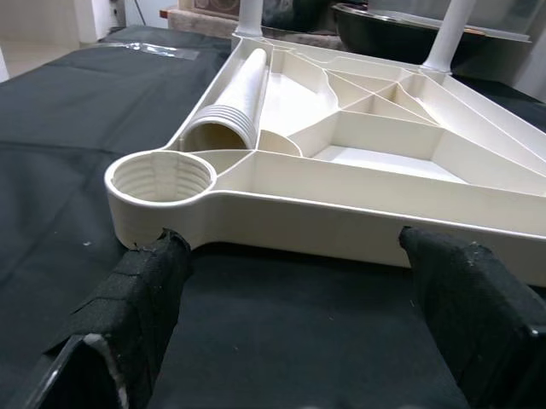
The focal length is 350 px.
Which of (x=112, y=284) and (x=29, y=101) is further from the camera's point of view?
(x=29, y=101)

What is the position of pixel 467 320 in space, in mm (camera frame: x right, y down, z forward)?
(41, 25, 72)

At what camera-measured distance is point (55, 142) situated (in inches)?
10.59

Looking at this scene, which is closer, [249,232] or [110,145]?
[249,232]

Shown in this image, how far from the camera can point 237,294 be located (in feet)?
0.55

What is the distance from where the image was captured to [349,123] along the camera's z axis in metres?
0.30

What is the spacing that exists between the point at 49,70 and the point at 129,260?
44.2cm

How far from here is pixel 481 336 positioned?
0.07m

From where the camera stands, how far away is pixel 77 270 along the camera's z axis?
0.17 metres

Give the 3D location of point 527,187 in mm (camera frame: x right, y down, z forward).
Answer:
(178, -12, 243)

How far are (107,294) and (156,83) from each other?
0.42 meters

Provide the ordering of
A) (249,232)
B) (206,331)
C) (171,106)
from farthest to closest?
1. (171,106)
2. (249,232)
3. (206,331)

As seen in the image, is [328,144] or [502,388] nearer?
[502,388]

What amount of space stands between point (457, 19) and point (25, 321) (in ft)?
2.27

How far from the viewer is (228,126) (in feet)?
0.67

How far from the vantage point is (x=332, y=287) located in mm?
180

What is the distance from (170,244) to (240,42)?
1.586 ft

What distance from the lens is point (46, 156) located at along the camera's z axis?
251 mm

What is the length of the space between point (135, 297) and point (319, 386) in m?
0.10

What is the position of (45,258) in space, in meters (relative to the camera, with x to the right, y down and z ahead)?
(-0.114, 0.027, 0.171)

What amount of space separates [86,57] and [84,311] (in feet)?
1.72

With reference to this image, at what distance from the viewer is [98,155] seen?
26.3 cm

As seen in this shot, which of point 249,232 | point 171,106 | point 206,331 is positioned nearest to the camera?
point 206,331
